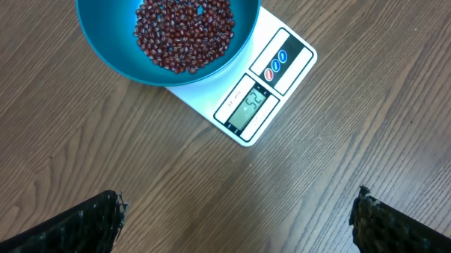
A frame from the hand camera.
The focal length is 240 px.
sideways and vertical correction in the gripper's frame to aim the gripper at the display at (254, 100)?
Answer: 0.7 in to the right and 1.5 in down
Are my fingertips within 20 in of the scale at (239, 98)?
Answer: yes
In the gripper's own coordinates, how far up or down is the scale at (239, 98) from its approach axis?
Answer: 1.4 in down
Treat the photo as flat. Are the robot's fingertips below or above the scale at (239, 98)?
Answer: below
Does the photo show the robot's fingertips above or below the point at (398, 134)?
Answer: below
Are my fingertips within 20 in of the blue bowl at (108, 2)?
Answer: yes
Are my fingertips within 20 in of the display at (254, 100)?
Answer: yes
